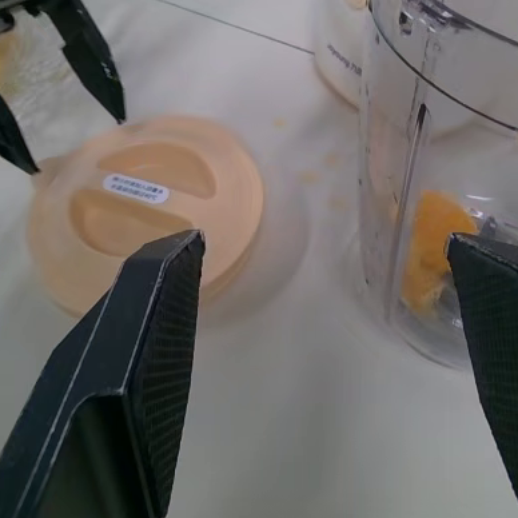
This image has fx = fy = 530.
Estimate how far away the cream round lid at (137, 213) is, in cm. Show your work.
Actual size ≈ 12.8 cm
Edge pixels: (28, 228), (263, 197)
Apparent size = √((263 − 28)² + (228 − 197)²) = 237 px
Distance from the camera = focal length × actual size / apparent size = 530 × 12.8 / 237 = 28.6 cm
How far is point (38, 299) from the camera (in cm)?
27.4
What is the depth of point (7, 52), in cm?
37.9
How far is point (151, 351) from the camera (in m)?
0.066
